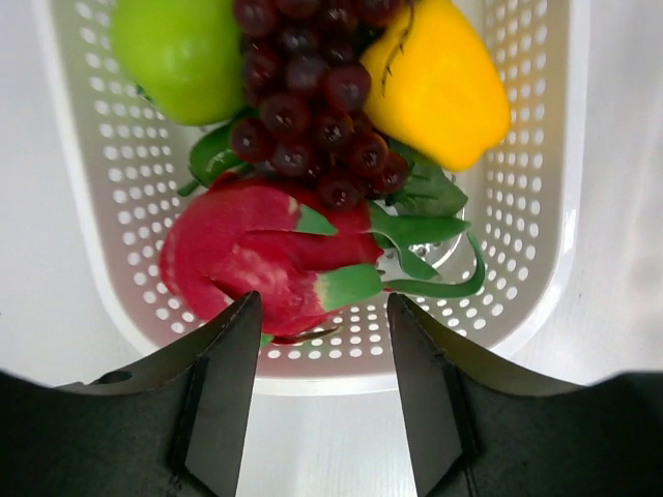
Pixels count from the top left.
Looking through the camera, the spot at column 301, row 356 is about 22.9 centimeters away.
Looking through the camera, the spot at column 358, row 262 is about 20.2 centimeters away.
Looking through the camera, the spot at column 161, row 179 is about 24.7 centimeters away.
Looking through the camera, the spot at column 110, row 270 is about 20.6 centimeters away.
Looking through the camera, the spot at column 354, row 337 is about 24.1 centimeters away.
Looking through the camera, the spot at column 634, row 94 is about 25.1 centimeters away.
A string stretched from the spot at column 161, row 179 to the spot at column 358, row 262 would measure 13.6 centimeters.
